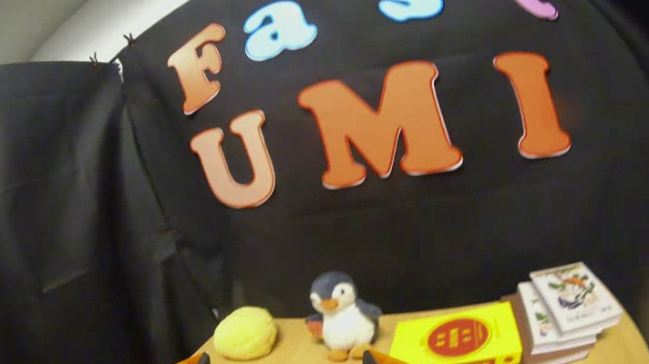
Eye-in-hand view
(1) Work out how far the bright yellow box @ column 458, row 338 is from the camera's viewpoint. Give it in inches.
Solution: 17.7 in
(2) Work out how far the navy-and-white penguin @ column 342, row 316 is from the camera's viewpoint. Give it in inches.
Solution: 22.4 in
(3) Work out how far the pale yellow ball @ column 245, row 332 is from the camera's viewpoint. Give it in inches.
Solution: 23.2 in
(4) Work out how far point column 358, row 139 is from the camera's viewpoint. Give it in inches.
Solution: 29.3 in
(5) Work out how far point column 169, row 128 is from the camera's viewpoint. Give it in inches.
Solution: 38.4 in
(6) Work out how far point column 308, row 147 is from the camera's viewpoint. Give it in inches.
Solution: 31.4 in
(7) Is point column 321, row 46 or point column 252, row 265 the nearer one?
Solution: point column 321, row 46
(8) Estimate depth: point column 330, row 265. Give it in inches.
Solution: 32.9 in
